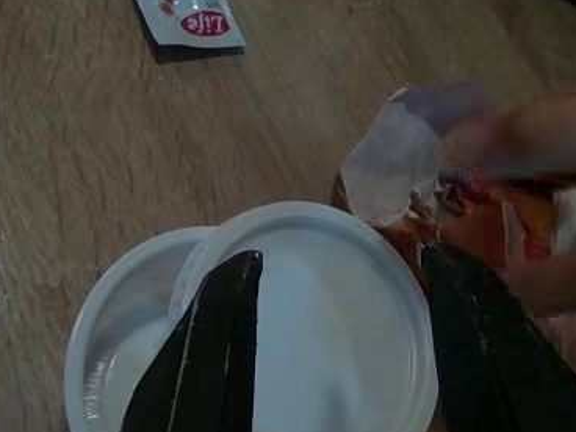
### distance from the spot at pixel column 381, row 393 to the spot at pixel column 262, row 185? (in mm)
101mm or so.

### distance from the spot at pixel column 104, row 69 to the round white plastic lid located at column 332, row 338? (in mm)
126mm or so.

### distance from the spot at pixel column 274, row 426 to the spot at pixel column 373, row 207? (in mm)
100mm or so.

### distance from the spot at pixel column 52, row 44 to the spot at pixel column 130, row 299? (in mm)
95mm or so.

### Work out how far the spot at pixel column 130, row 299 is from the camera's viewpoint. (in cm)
Estimated at 18.0cm.

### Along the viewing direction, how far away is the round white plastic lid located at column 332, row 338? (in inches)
About 6.1in from the camera.

